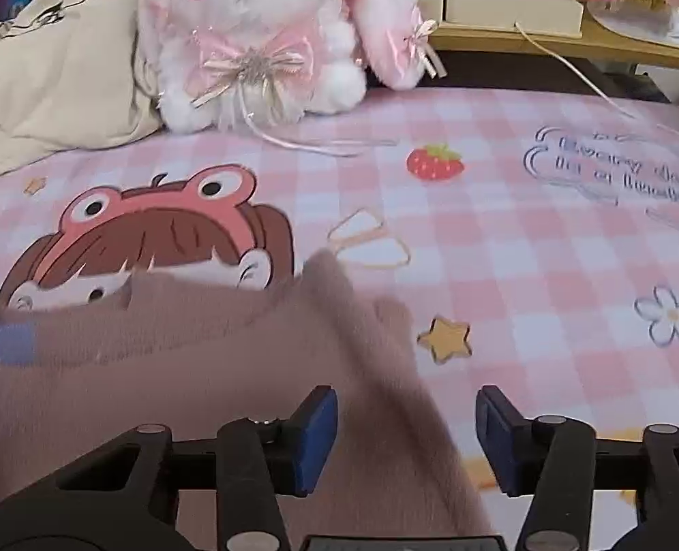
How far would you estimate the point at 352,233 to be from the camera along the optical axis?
11.16 inches

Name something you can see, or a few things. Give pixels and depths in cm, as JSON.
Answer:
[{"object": "white plush rabbit", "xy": [261, 20], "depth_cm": 30.0}, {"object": "crumpled cream garment", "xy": [31, 88], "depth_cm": 35.6}]

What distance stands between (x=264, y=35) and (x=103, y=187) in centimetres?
15.3

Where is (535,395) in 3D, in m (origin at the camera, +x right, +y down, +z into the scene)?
(0.086, 0.053, 0.208)

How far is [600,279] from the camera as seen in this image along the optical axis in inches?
9.83

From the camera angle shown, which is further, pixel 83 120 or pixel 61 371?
pixel 83 120

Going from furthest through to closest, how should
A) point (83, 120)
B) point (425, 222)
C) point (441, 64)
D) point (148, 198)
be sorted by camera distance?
point (441, 64) > point (83, 120) > point (148, 198) > point (425, 222)

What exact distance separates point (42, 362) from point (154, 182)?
0.504 feet

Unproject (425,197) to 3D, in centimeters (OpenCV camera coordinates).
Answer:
(5.1, -4.7, 30.1)

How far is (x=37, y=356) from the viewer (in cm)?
22.5

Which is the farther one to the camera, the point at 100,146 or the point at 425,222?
the point at 100,146

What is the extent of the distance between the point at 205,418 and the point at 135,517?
12.3cm

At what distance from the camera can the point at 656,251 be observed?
0.855 ft

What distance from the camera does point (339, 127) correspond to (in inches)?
14.05

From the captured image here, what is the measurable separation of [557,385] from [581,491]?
0.524ft

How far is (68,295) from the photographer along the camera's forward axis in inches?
10.50

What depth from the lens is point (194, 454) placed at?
85mm

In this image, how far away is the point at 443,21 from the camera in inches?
15.34
